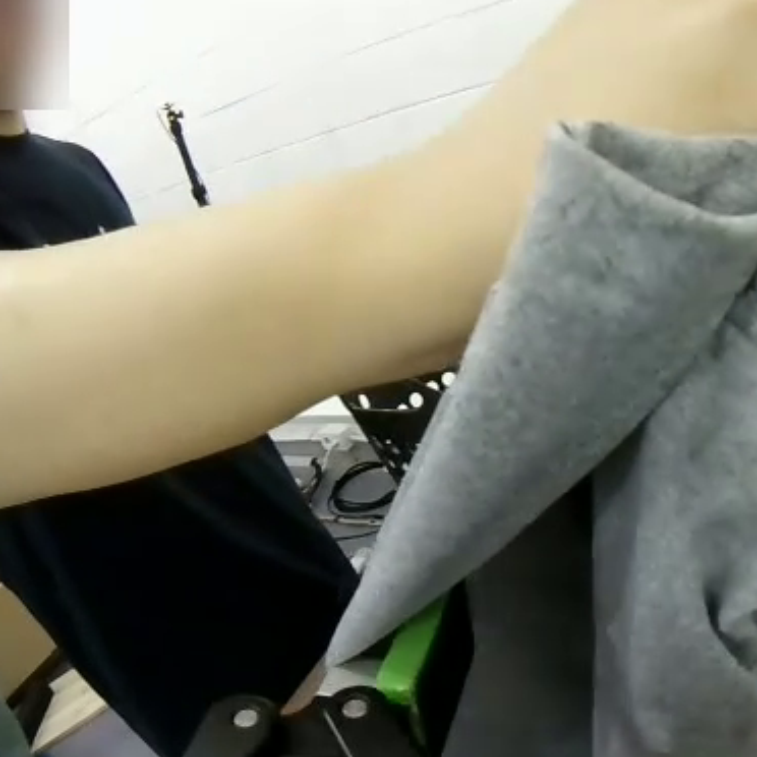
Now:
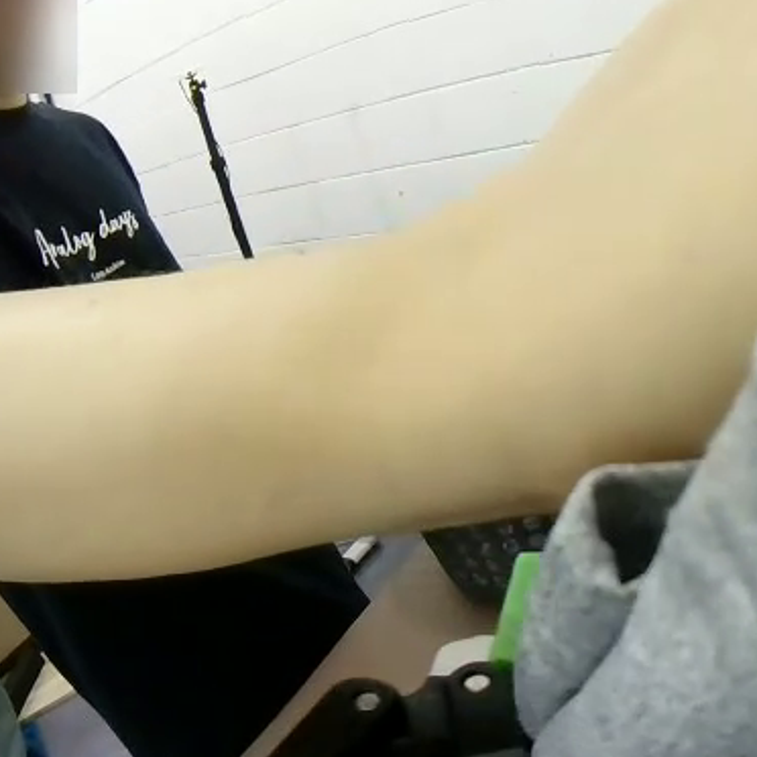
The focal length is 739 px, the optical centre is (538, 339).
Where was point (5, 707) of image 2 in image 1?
[17, 736]
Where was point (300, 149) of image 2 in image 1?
[279, 173]
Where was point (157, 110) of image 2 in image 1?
[137, 142]
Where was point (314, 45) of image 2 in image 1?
[288, 71]
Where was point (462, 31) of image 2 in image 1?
[432, 49]
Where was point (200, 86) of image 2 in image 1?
[178, 116]
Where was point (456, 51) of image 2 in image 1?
[427, 70]
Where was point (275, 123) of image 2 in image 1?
[254, 149]
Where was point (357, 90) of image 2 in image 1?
[332, 112]
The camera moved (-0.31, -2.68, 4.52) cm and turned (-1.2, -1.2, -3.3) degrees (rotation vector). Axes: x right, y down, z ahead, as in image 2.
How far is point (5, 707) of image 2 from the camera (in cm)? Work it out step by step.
In image 1: (17, 736)
Lens distortion: too large to triangulate
Estimated depth ≈ 136.4 cm
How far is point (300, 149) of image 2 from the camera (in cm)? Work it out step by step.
In image 1: (279, 173)
Lens distortion: too large to triangulate
Estimated depth ≈ 201.8 cm
